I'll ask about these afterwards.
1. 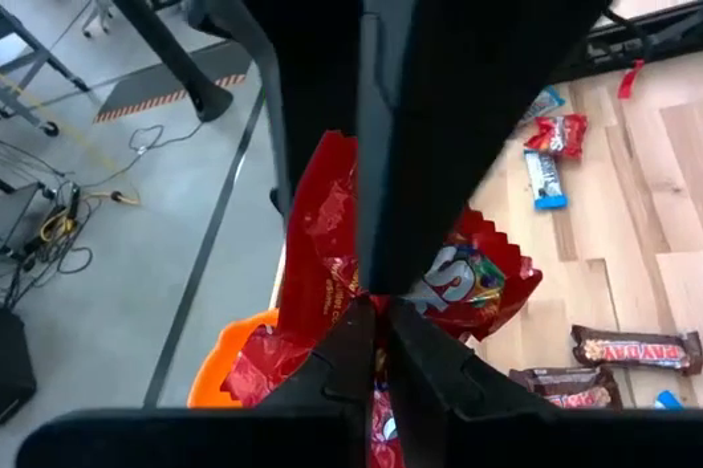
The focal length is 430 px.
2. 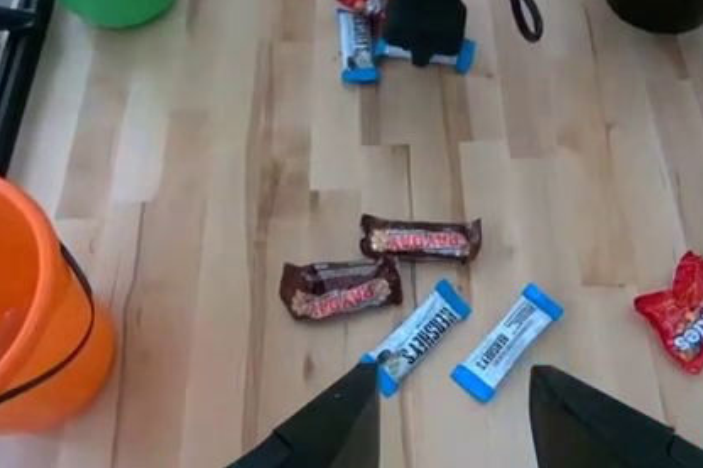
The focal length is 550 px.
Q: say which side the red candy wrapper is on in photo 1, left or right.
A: Right
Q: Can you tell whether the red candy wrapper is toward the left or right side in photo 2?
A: Right
